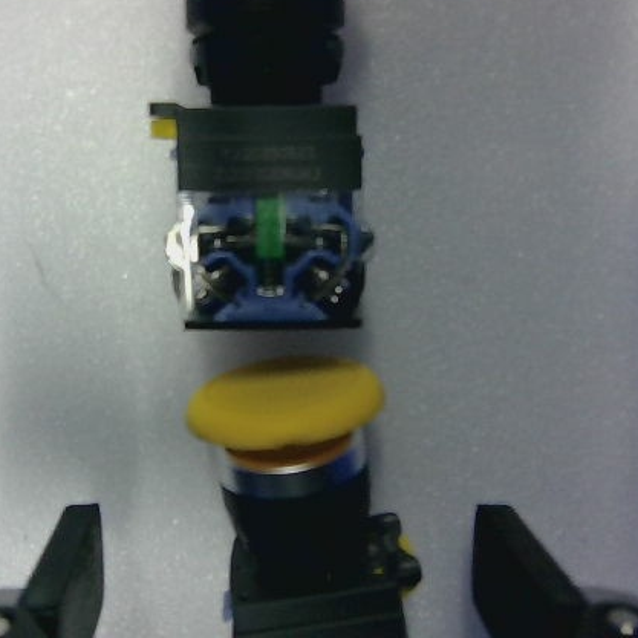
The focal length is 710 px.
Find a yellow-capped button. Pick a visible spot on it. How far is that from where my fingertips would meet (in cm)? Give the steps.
Where the fingertips would meet: pixel (296, 528), depth ≈ 16.0 cm
Yellow-capped button: pixel (286, 401), depth ≈ 13.4 cm
Forward = object depth - fingertip depth = 13.4 - 16.0 = -2.6 cm
Right of the fingertips ≈ -0.4 cm
Down from the fingertips ≈ -3.3 cm
Distance = sqrt(forward^2 + right^2 + down^2) = sqrt((-2.6)^2 + (-0.4)^2 + (-3.3)^2) = 4.2 cm
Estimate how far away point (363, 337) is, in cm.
15.8
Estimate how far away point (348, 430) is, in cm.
13.2
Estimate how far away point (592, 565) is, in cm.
16.1
